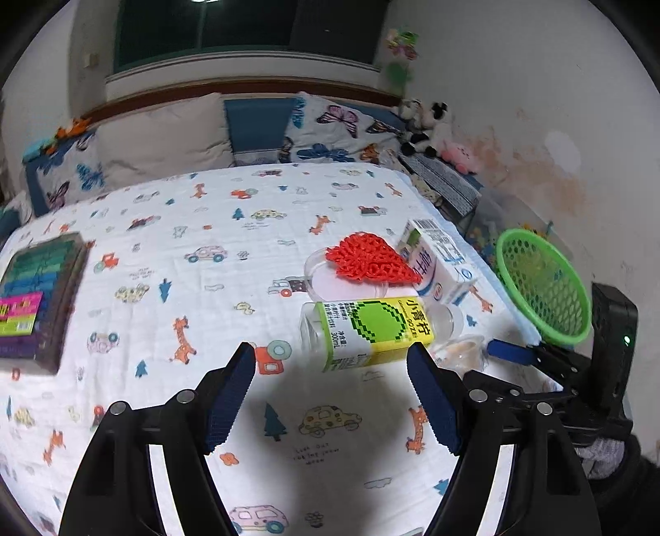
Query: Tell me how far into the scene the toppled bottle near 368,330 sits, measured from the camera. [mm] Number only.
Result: 201
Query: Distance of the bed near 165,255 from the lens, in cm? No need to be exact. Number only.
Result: 27
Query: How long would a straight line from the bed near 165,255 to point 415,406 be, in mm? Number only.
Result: 330
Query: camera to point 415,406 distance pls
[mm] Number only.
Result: 206
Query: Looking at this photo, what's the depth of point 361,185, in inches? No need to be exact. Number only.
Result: 19
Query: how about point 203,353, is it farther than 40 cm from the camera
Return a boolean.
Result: false
